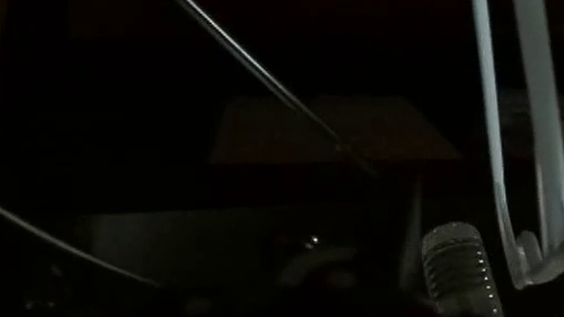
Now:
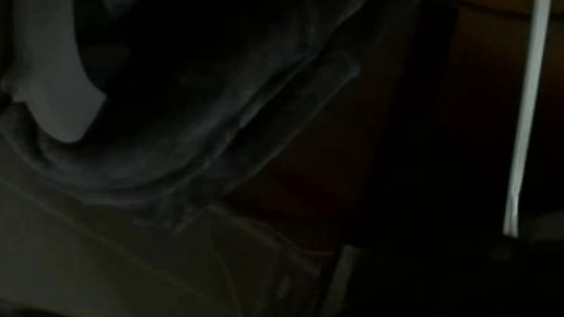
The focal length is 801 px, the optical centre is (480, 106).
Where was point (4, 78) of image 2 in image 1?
moved
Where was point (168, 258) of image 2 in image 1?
out of view
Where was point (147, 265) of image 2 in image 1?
out of view
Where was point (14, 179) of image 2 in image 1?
out of view
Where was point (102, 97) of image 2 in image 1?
out of view
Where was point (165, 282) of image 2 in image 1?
out of view
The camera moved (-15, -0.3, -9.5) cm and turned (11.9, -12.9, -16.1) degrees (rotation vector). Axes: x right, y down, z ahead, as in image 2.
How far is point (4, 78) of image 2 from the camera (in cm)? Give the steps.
Match in image 1: it moved, so can't triangulate
Estimated depth ~ 23.3 cm
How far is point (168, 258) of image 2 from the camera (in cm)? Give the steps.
Match in image 1: out of view, so can't triangulate
Estimated depth ~ 128.6 cm
